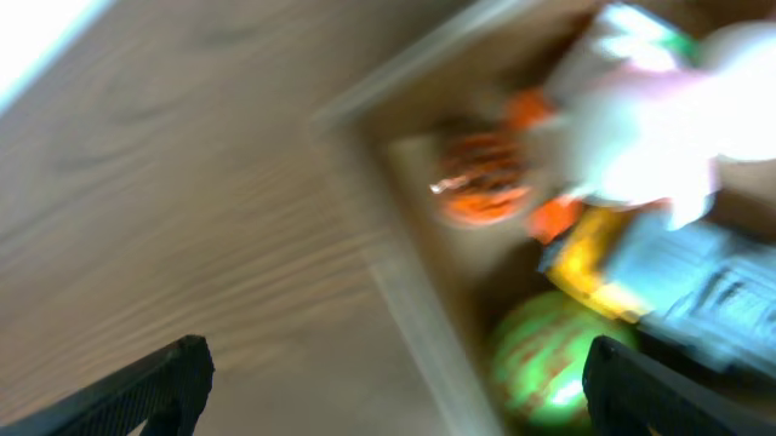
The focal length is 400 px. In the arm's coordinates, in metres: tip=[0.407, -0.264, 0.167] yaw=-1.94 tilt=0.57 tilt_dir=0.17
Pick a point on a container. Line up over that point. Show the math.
Container: at (456, 274)
Where the gripper would land: (472, 276)
Error right in the picture ≈ -0.010 m
Error up in the picture ≈ 0.001 m
Picture right, in the arm's axes = (cos(yaw), sin(yaw)) = (cos(-1.94), sin(-1.94)) = (-0.361, -0.933)
Picture up, in the arm's axes = (-sin(yaw), cos(yaw)) = (0.933, -0.361)
Move = error right · picture right + error up · picture up = -0.010 · (-0.361, -0.933) + 0.001 · (0.933, -0.361) = (0.005, 0.009) m
Goal = tip + move = (0.407, -0.264) + (0.005, 0.009) = (0.412, -0.255) m
Distance to move = √(0.005² + 0.009²) = 0.010 m
Already lined up (within 0.02 m)? 0.010 < 0.02, so yes
